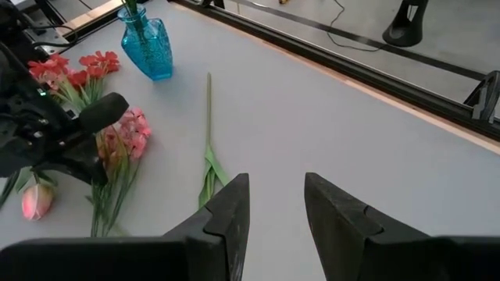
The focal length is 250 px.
Operator: how far r the fingers from the blue vase
Report lengths in m.
Robot: 0.431
Operator: In the direction the gripper is pointing, how far off is the tulip (m)?
Robot: 0.207
Operator: You're looking through the wrist camera. How would you move to aim straight at the tulip (m)?
Robot: left by 0.311 and down by 0.136
